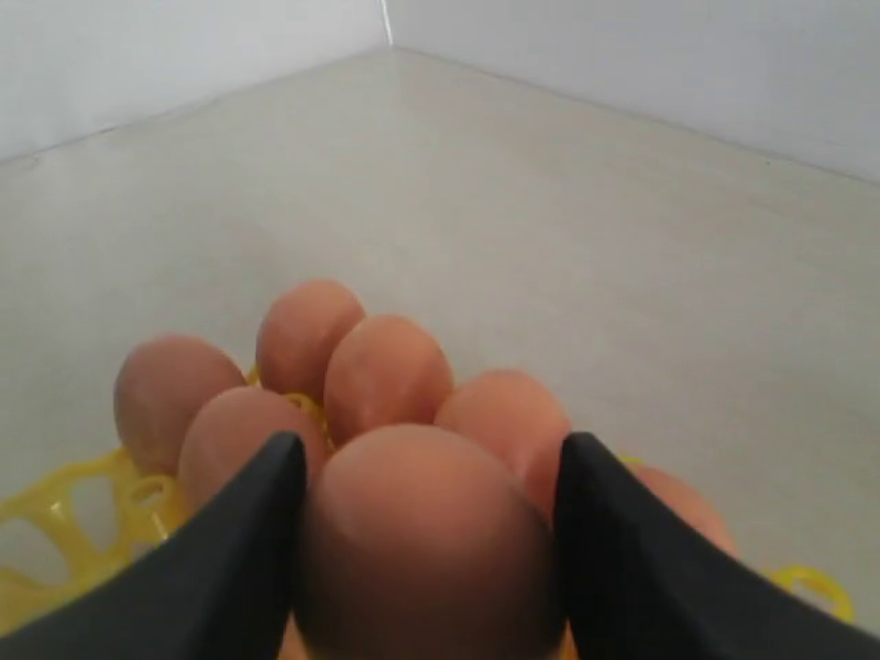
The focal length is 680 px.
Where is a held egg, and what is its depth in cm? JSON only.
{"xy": [385, 370], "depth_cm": 19.9}
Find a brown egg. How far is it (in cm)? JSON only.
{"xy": [420, 545], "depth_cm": 9.2}
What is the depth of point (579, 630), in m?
0.105
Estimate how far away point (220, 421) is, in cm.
18.4
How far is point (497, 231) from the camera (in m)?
0.400
